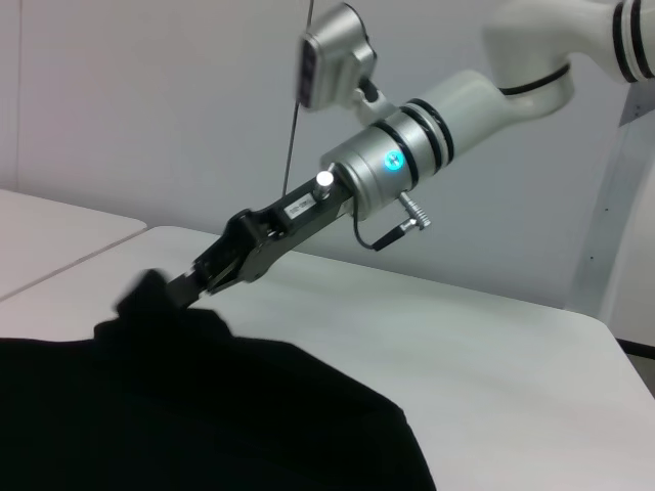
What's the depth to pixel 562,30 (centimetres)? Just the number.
45.0
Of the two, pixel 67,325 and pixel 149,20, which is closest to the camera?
pixel 67,325
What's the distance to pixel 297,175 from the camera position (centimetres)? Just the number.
79.4
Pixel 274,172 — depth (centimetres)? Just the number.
79.8
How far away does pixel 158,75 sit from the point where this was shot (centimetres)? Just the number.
78.2
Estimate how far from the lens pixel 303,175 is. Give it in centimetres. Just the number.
79.3
